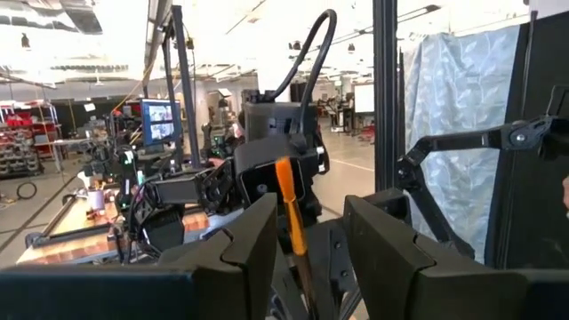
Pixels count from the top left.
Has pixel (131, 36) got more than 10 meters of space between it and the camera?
no

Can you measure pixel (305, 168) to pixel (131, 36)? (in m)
Approximately 5.408 meters.

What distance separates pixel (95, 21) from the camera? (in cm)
Pixel (95, 21) sits about 414.4 centimeters away.

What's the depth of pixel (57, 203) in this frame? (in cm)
440.5 centimeters, roughly.

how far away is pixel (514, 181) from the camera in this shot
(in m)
It's roughly 1.793 meters from the lens.

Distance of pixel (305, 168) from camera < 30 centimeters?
yes

